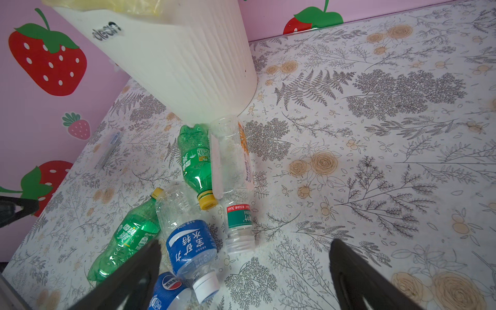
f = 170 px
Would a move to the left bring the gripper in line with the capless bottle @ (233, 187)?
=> yes
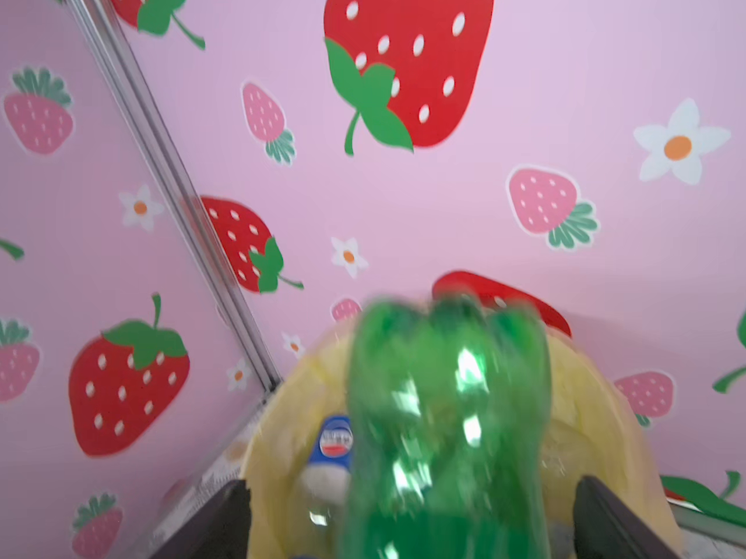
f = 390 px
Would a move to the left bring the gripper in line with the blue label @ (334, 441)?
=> yes
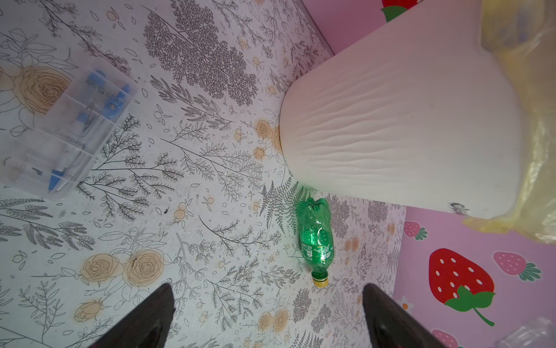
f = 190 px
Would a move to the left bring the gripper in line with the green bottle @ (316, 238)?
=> no
